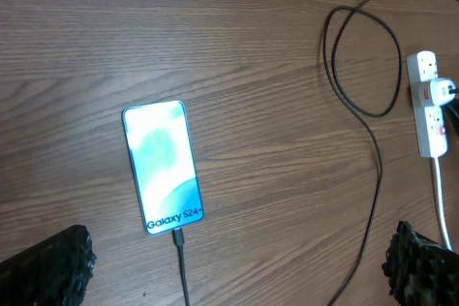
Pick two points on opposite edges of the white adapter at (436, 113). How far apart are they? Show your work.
Physical size ≈ 20.4 cm
Opposite edges: (428, 51), (442, 154)
Apparent size = √((442 - 428)² + (154 - 51)²) = 104 px
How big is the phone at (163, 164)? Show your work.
Physical size ≈ 15.7 cm
Opposite edges: (152, 104), (175, 228)
Apparent size = √((175 - 152)² + (228 - 104)²) = 126 px
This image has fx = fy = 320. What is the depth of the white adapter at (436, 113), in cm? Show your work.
Depth = focal length · physical size / apparent size = 320 · 20.4 / 104 = 62.8 cm
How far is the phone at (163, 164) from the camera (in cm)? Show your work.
Depth = focal length · physical size / apparent size = 320 · 15.7 / 126 = 39.9 cm
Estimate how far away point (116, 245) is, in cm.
37.3
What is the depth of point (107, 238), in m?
0.368
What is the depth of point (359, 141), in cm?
55.5
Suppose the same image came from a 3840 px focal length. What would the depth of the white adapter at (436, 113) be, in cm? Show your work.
Depth = focal length · physical size / apparent size = 3840 · 20.4 / 104 = 753.2 cm
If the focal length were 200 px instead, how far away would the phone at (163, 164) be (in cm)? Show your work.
Depth = focal length · physical size / apparent size = 200 · 15.7 / 126 = 24.9 cm
